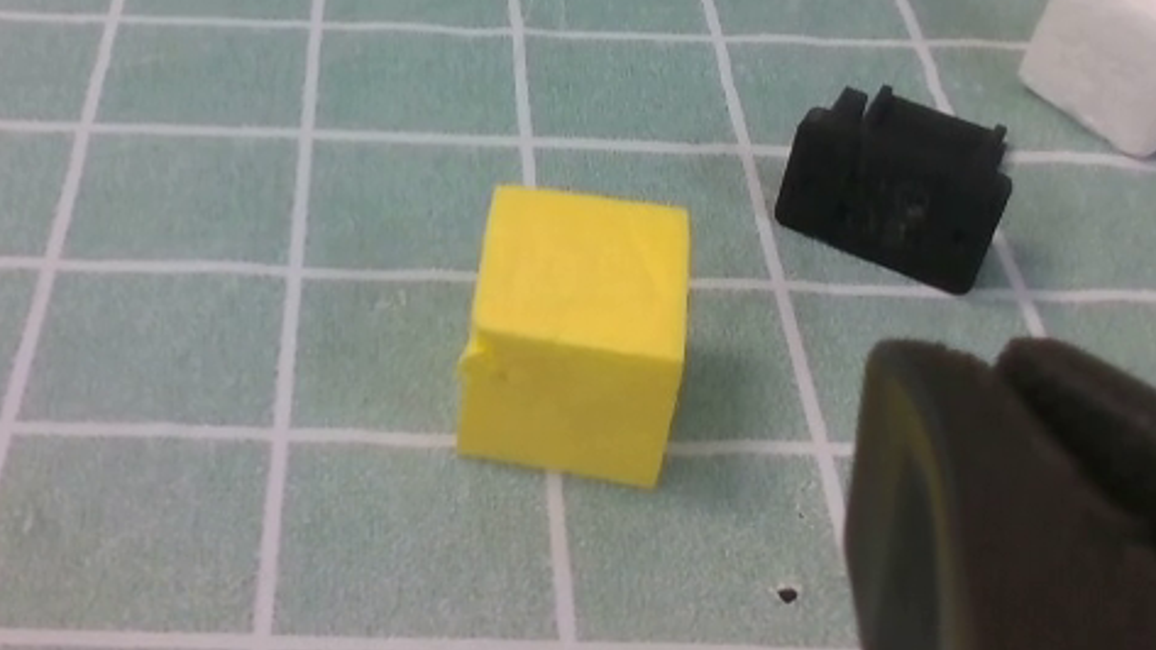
Does the yellow block at (575, 328) have a width larger than 2 cm? True or false?
true

Which of the yellow block at (575, 328) and the white block at (1120, 42) is the camera farther from?
the white block

